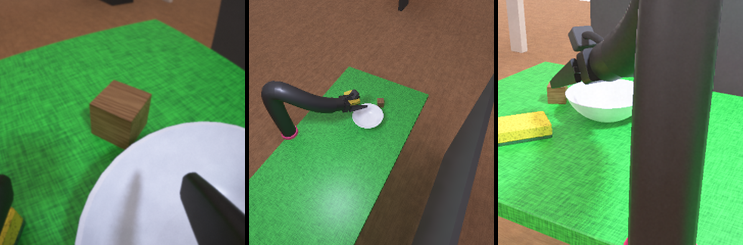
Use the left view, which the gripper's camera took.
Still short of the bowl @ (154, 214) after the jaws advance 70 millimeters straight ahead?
no
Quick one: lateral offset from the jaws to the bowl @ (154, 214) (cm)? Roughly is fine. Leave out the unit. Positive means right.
4
